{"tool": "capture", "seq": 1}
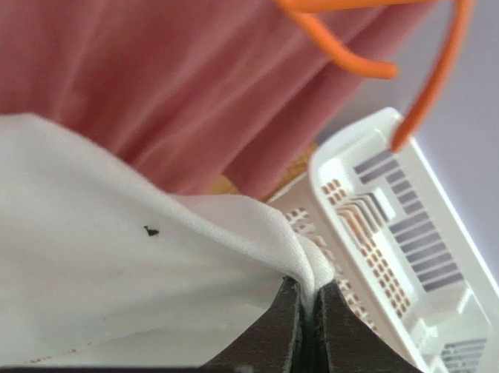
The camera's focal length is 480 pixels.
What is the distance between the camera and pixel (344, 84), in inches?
15.4

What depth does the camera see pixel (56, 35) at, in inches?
12.4

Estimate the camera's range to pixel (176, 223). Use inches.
6.4

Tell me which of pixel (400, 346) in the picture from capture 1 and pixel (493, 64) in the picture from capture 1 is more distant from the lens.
pixel (493, 64) in the picture from capture 1

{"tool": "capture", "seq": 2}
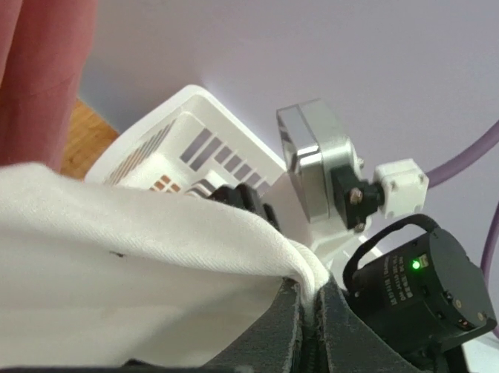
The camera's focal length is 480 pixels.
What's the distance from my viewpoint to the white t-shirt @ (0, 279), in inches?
6.6

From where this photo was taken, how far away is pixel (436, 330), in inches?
9.1

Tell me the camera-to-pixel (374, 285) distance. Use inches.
9.9

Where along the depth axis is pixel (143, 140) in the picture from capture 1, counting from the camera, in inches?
17.0

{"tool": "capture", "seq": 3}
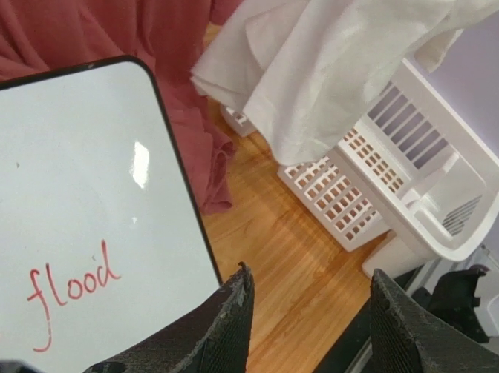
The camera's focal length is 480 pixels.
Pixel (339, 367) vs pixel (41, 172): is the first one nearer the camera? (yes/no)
no

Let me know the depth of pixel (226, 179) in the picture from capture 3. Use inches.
25.7

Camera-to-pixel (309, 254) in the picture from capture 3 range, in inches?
25.7

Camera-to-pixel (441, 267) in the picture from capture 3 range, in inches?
29.4

